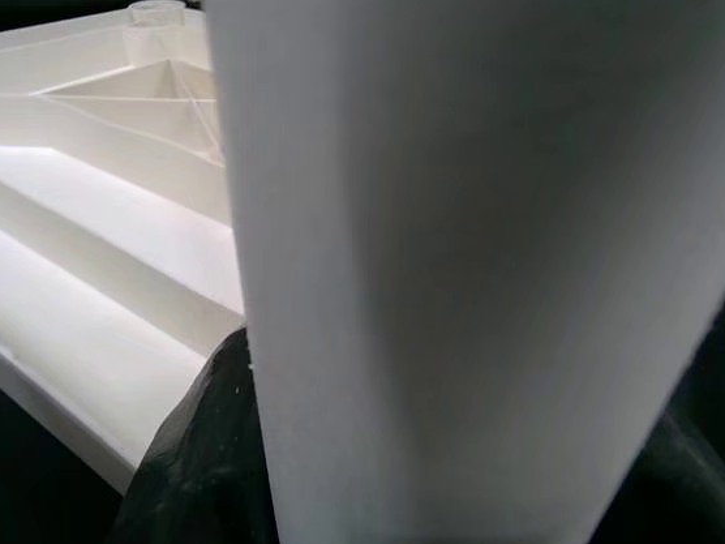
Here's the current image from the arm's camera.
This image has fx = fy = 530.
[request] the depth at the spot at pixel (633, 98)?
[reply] Depth: 4.4 cm.
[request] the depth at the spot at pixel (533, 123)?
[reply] Depth: 4.6 cm.
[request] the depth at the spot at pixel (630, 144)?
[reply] Depth: 4.5 cm.
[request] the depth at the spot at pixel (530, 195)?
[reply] Depth: 4.8 cm.
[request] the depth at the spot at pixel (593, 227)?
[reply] Depth: 4.8 cm.
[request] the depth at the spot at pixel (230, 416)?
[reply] Depth: 6.1 cm.
